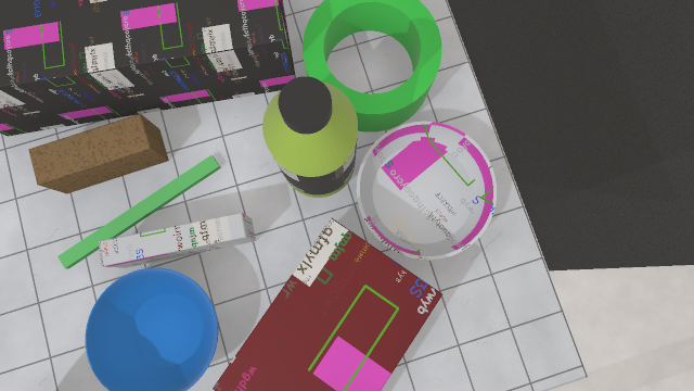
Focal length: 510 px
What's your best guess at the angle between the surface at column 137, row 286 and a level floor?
58°.
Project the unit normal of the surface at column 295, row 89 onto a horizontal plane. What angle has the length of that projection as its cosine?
90°.
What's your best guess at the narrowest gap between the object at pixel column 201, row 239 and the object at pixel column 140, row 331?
0.7 cm.
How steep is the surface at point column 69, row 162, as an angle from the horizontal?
0°.
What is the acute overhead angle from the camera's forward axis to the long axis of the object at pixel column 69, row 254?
54°.
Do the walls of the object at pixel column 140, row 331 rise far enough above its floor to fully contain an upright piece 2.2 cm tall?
Yes.
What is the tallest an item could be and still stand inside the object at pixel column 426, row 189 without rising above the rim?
2.0 cm.
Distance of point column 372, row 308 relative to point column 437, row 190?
12.0 cm.
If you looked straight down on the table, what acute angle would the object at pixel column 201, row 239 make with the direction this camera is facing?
77°.
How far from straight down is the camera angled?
9°.
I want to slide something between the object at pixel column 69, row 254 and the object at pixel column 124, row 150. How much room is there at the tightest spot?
1.8 cm.
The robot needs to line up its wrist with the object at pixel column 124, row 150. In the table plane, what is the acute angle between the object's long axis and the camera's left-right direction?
19°.
